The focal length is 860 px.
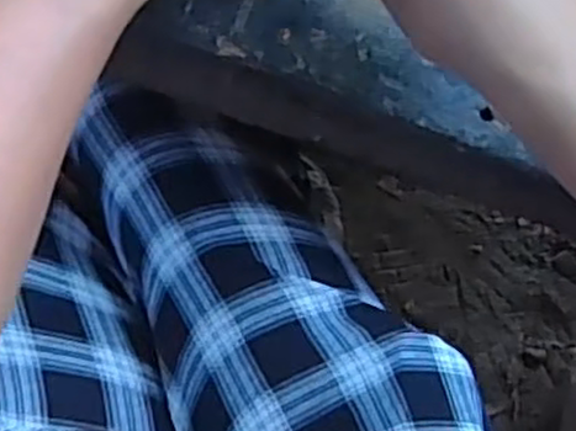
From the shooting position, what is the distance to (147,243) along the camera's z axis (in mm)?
521

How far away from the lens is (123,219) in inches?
20.94

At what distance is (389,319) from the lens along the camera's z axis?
1.641ft

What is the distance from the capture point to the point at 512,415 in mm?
1021

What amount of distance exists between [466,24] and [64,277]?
349mm

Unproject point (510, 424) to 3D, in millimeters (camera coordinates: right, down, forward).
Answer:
(269, 252, 1022)

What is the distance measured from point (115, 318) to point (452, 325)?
0.582 metres

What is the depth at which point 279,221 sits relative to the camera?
51.2cm

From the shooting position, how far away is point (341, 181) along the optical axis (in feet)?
3.336

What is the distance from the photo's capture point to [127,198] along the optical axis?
527 millimetres

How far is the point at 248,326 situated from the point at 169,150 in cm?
11.8

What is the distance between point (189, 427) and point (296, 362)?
8.2 cm

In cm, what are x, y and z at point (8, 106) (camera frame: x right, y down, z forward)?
(-7.9, -3.1, 25.2)

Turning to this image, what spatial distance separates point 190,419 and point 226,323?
0.064 metres

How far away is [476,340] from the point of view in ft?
3.401

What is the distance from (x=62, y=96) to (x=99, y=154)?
27.5 cm

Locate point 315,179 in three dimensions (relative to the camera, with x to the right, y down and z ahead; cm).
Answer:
(3.3, -4.3, 100.2)

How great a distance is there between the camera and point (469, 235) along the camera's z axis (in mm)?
1039
